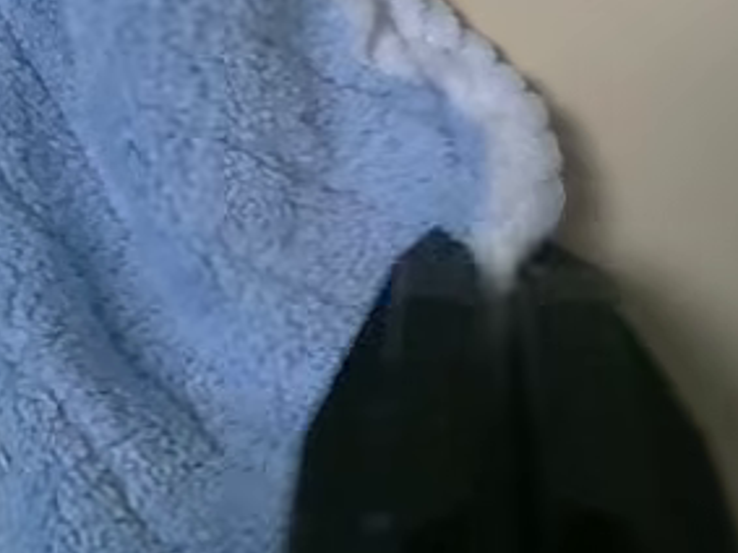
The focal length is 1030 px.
How far away from the viewer does the spot at (661, 168) sit?
Approximately 14.6 cm.
How far apart are the spot at (661, 168) and the spot at (61, 183) in real space, point to point?
Approximately 8.4 cm.
Assess if the spot at (379, 50) is at a larger distance from the camera than the spot at (361, 389). (yes/no)
Yes.
What's the z-distance of the spot at (61, 183) from the camera?
Approximately 13.7 cm.
